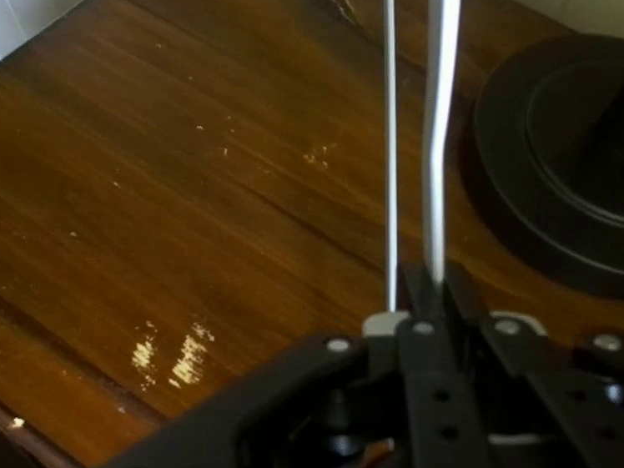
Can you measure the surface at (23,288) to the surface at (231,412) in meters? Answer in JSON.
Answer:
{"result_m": 0.221}
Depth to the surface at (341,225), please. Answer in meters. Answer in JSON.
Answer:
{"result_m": 0.317}
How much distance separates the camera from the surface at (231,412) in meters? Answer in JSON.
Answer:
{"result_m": 0.101}
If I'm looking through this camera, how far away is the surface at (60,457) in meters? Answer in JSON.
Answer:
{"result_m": 0.253}
